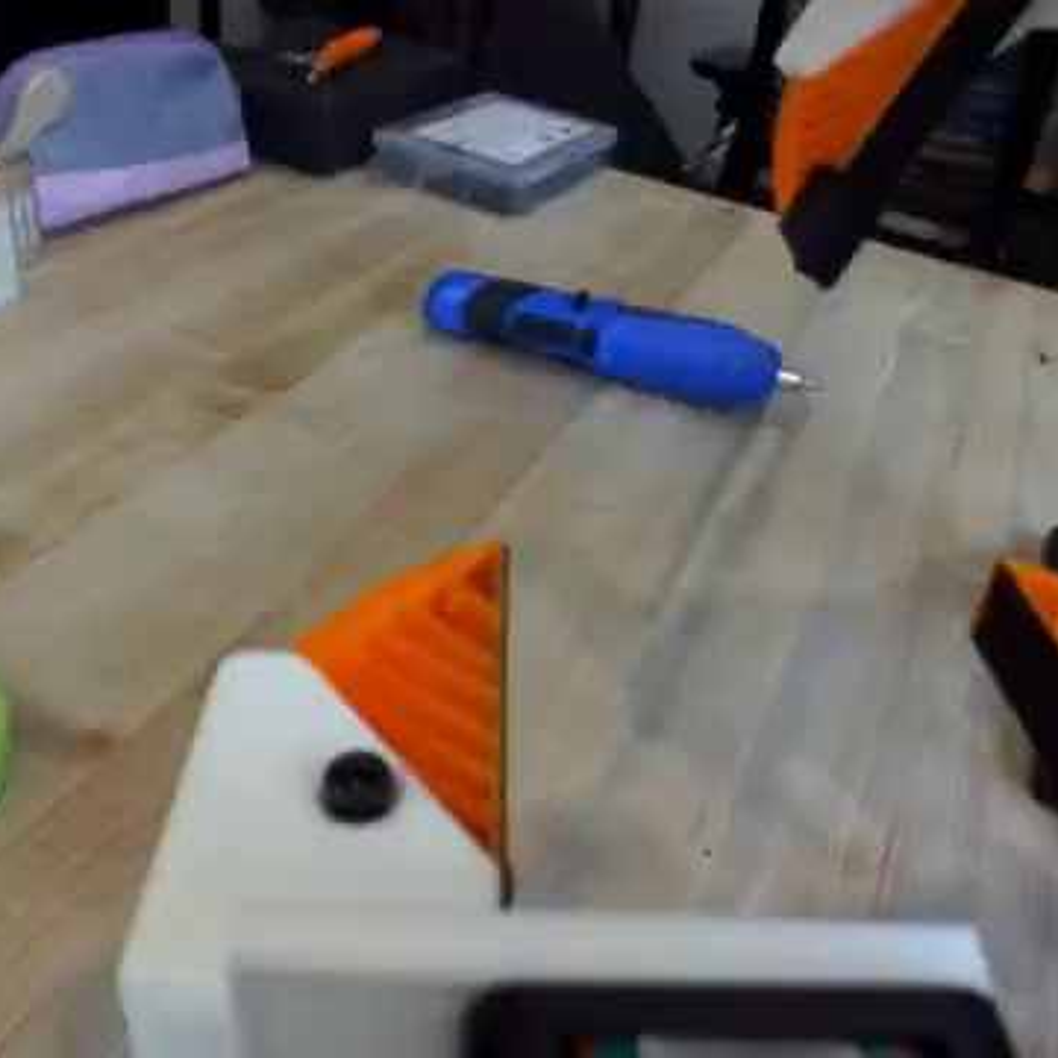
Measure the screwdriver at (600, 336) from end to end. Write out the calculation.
Actual size ≈ 23.3 cm
Endpoints: (426, 293), (805, 388)
Size in the image = √((805 − 426)² + (388 − 293)²) = 391 px
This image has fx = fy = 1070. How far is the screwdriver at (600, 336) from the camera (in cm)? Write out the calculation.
Depth = focal length × actual size ÷ size in the image = 1070 × 23.3 ÷ 391 = 63.8 cm
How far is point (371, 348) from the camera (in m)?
0.617
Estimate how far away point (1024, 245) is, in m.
1.607
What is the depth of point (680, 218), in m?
0.862
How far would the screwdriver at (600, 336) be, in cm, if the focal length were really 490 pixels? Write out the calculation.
Depth = focal length × actual size ÷ size in the image = 490 × 23.3 ÷ 391 = 29.2 cm
